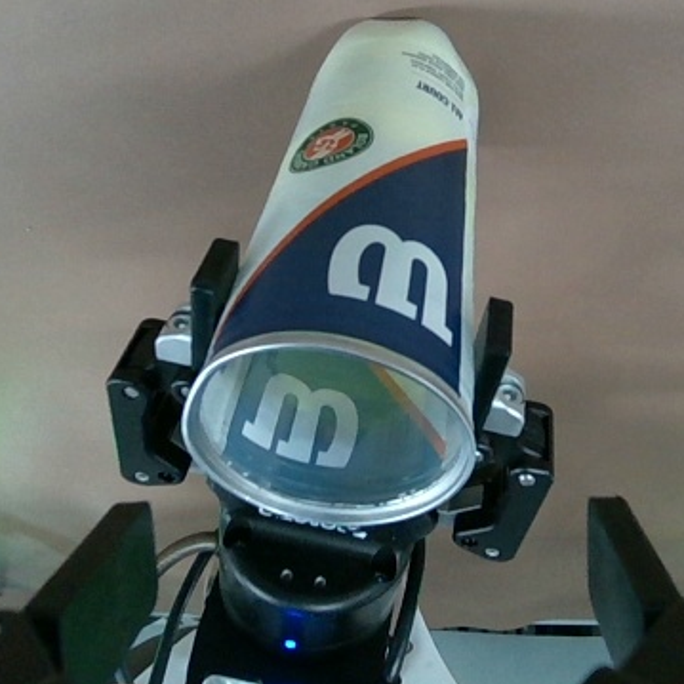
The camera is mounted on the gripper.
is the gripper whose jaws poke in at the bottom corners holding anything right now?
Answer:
no, its jaws are open and not touching anything.
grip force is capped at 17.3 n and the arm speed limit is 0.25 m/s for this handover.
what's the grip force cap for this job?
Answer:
17.3 n
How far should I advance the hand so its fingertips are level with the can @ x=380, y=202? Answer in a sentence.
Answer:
The can @ x=380, y=202 is 5.5 centimetres ahead.
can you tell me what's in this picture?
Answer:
a black robot gripper with a small blue light has a white and navy tennis ball tube between its fingers, with another gripper's dark jaws at the bottom corners and a plain beige-grey background.
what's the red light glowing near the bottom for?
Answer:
the light is blue, not red; its purpose isn't shown
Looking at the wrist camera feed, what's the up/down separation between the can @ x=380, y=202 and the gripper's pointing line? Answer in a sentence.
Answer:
That's 6.5 centimetres up, gripper frame.
